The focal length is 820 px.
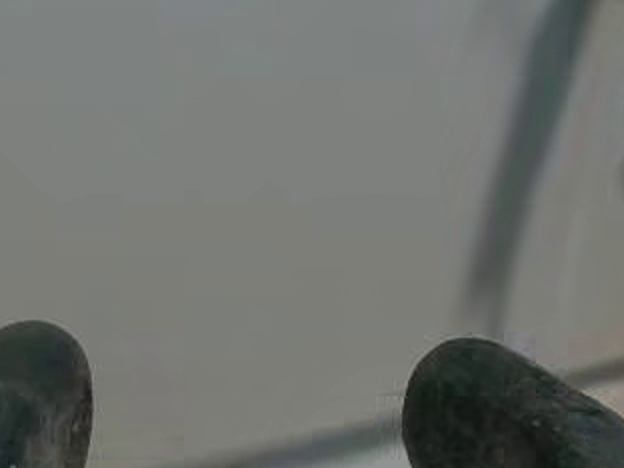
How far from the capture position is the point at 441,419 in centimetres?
9.5

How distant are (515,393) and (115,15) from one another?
8.7cm

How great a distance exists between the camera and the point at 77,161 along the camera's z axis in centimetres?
13.4

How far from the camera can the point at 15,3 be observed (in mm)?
122

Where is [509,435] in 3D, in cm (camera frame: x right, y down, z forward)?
(1.9, 1.9, 8.1)

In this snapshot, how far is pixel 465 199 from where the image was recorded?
190 mm

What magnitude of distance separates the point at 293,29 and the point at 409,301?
0.07m

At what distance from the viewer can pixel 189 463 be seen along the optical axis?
0.17 metres

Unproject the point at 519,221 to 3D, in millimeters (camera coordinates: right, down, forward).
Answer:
(48, -3, 203)

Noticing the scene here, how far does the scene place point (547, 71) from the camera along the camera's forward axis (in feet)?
0.64

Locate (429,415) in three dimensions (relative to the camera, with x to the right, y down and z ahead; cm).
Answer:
(1.4, 2.2, 9.9)

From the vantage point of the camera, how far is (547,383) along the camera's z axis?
86 millimetres

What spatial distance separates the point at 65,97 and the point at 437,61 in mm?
80

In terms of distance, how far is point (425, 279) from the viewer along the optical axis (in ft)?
0.62

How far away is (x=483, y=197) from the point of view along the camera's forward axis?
193 mm

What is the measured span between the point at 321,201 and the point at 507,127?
0.05 meters
